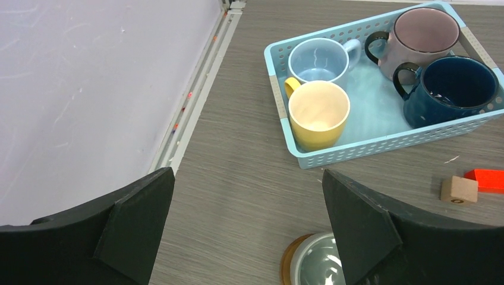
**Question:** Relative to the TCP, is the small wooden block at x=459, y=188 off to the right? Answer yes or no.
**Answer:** Yes.

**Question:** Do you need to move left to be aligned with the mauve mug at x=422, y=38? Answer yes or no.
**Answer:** No.

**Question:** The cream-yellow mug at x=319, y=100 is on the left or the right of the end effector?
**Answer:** right

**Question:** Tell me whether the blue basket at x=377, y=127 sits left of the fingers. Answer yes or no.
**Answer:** No.

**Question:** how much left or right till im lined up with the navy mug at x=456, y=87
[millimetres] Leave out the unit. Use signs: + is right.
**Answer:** 310

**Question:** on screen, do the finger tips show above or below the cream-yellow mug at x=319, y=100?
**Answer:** Below.

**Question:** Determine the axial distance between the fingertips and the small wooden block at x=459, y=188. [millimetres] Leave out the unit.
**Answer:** 88

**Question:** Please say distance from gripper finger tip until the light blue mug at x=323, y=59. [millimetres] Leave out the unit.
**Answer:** 347

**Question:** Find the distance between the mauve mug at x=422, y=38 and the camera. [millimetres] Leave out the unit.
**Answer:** 380

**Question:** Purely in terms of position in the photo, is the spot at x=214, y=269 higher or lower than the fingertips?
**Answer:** Lower.

